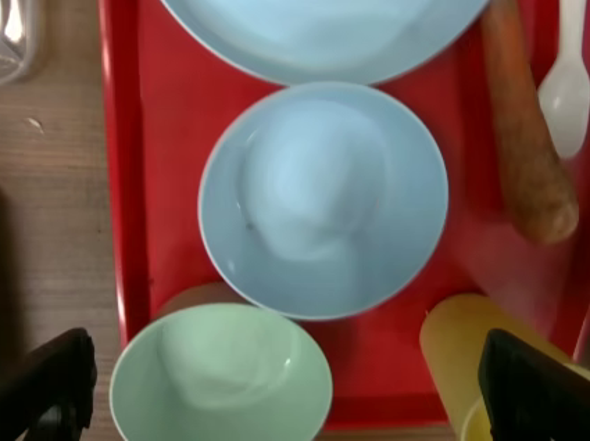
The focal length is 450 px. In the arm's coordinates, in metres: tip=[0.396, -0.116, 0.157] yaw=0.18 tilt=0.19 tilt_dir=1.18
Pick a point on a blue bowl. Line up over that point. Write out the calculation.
Blue bowl: at (325, 199)
Spot straight below the gripper: (260, 168)
Offset right in the picture ≈ 0.036 m
Offset up in the picture ≈ -0.018 m
Picture right, in the arm's axes = (cos(yaw), sin(yaw)) = (cos(0.18), sin(0.18)) = (0.984, 0.179)
Picture up, in the arm's axes = (-sin(yaw), cos(yaw)) = (-0.179, 0.984)
Move = offset right * picture right + offset up * picture up = 0.036 * (0.984, 0.179) + (-0.018) * (-0.179, 0.984) = (0.039, -0.011) m
Goal = tip + move = (0.396, -0.116) + (0.039, -0.011) = (0.435, -0.127) m
Length of the move = sqrt(0.039^2 + (-0.011)^2) = 0.041 m
Lined up before the move (within 0.02 m)? 0.041 >= 0.02, so no
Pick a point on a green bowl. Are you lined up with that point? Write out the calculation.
Green bowl: at (222, 379)
Spot straight below the gripper: (260, 168)
Offset right in the picture ≈ -0.026 m
Offset up in the picture ≈ -0.141 m
Picture right, in the arm's axes = (cos(yaw), sin(yaw)) = (cos(0.18), sin(0.18)) = (0.984, 0.179)
Picture up, in the arm's axes = (-sin(yaw), cos(yaw)) = (-0.179, 0.984)
Move = offset right * picture right + offset up * picture up = -0.026 * (0.984, 0.179) + (-0.141) * (-0.179, 0.984) = (0.000, -0.143) m
Goal = tip + move = (0.396, -0.116) + (0.000, -0.143) = (0.396, -0.259) m
Length of the move = sqrt(0.000^2 + (-0.143)^2) = 0.143 m
Lined up (within 0.02 m)? 0.143 >= 0.02, so no
